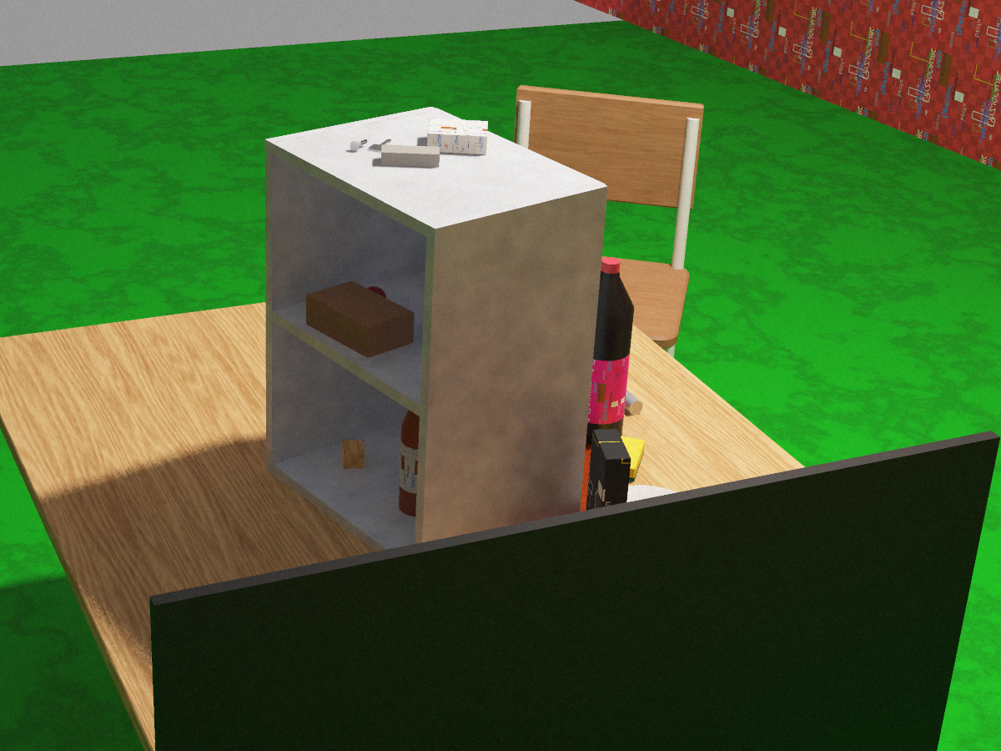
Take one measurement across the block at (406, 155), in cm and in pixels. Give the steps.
Real size ≈ 8.0 cm
Edges: (381, 155), (438, 157)
Size in the image = sqrt((438 - 381)^2 + (157 - 155)^2) = 57 px
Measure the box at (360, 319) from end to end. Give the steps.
Real size ≈ 16.4 cm
Edges: (309, 293), (408, 343)
Size in the image = sqrt((408 - 309)^2 + (343 - 293)^2) = 111 px
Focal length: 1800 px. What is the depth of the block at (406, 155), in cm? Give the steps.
Depth = focal length * real size / size in the image = 1800 * 8.0 / 57 = 252.6 cm
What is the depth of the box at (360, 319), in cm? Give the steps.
Depth = focal length * real size / size in the image = 1800 * 16.4 / 111 = 265.9 cm
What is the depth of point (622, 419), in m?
2.972
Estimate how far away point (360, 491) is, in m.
2.751
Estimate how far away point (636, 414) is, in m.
3.069
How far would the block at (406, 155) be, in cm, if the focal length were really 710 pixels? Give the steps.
Depth = focal length * real size / size in the image = 710 * 8.0 / 57 = 99.6 cm
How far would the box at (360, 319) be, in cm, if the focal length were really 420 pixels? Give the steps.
Depth = focal length * real size / size in the image = 420 * 16.4 / 111 = 62.1 cm
